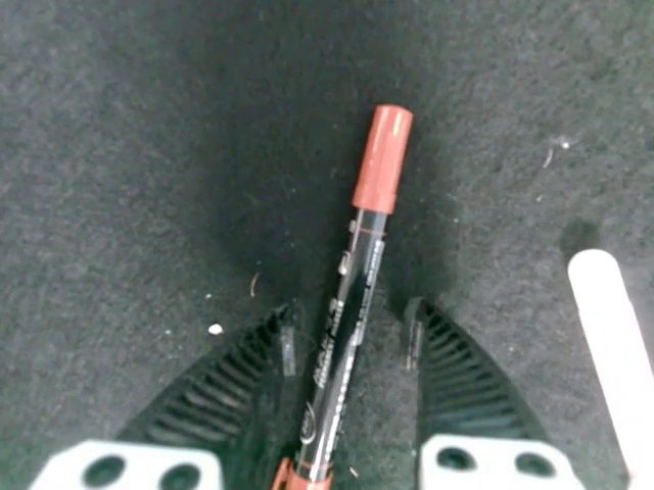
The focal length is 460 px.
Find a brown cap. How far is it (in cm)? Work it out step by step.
Pixel: (375, 191)
Edge pixels: (371, 210), (397, 107)
Span in pixels = √((397 − 371)² + (210 − 107)²) = 106 px
Actual span ≈ 2.9 cm
Distance from the camera = focal length × actual span / span in pixels = 460 × 2.9 / 106 = 12.6 cm
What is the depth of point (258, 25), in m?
0.13
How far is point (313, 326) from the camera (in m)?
0.14
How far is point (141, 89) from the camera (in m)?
0.13
